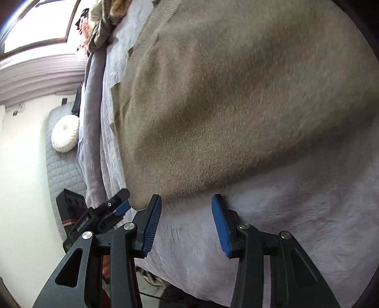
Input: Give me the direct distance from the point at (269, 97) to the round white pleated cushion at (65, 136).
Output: 1470 millimeters
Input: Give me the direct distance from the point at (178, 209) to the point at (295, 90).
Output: 183 millimeters
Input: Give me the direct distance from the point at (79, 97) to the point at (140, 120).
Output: 1495 millimeters
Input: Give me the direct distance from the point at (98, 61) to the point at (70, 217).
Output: 623 millimeters
